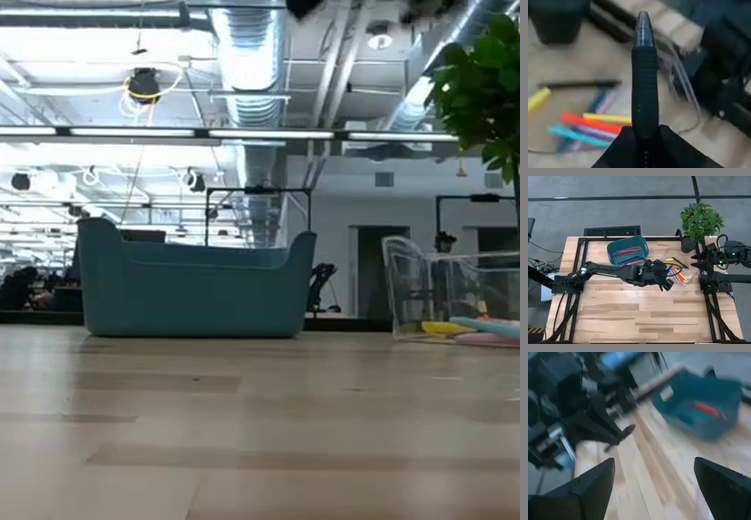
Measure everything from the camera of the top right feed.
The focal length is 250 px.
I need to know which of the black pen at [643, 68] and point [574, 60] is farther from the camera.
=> Point [574, 60]
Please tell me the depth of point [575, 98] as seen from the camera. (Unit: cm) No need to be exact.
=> 42 centimeters
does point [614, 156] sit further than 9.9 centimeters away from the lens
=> No
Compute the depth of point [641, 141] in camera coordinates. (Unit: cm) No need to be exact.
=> 10 centimeters
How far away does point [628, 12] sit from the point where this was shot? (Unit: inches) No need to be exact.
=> 23 inches
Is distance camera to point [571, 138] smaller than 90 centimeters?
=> Yes
